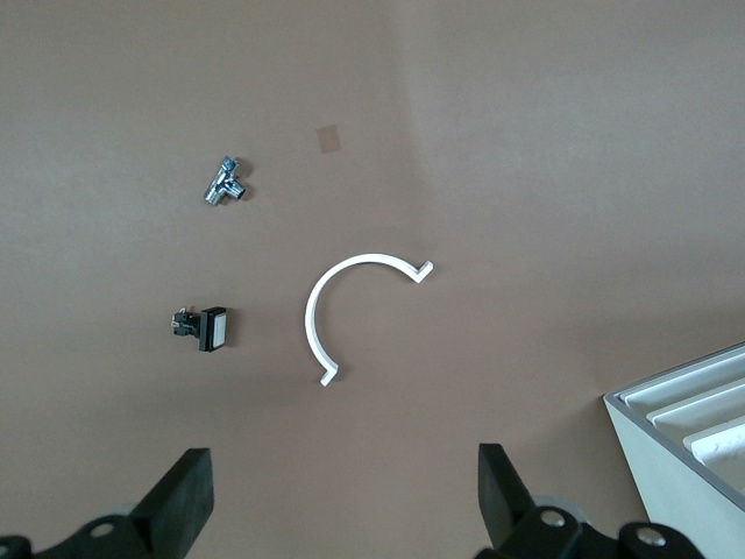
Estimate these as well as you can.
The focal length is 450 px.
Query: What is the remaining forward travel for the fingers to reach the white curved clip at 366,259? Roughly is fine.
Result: approximately 39 cm
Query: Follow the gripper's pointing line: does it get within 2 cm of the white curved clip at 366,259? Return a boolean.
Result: false
